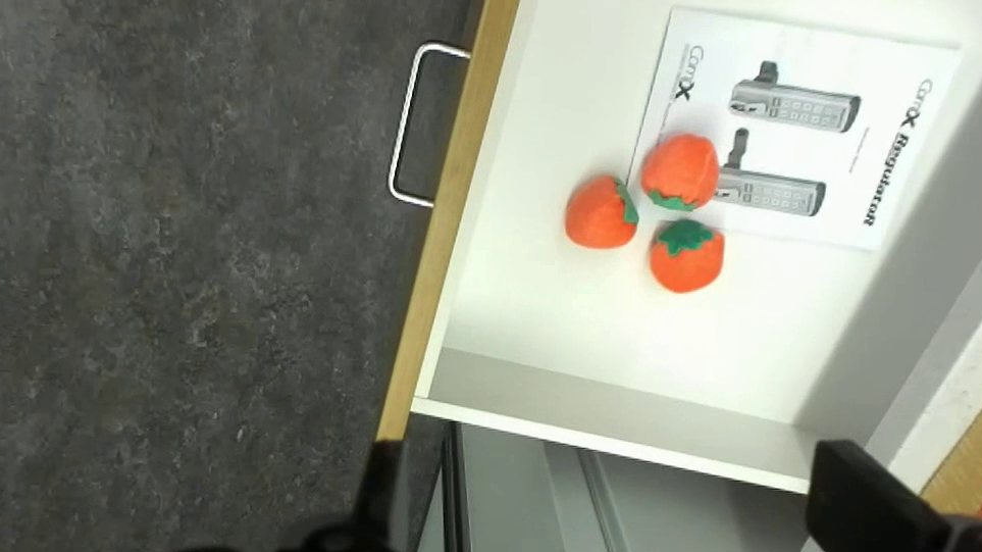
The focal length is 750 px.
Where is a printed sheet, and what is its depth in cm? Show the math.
Pixel: (875, 132)
Opposite edges: (645, 108), (917, 149)
Span in the image = sqrt((917 - 645)^2 + (149 - 108)^2) = 275 px
Real span ≈ 21.0 cm
Depth = focal length * real span / span in the image = 750 * 21.0 / 275 = 57.3 cm
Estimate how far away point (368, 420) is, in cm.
154.5
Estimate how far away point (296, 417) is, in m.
1.541
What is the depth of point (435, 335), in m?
0.507
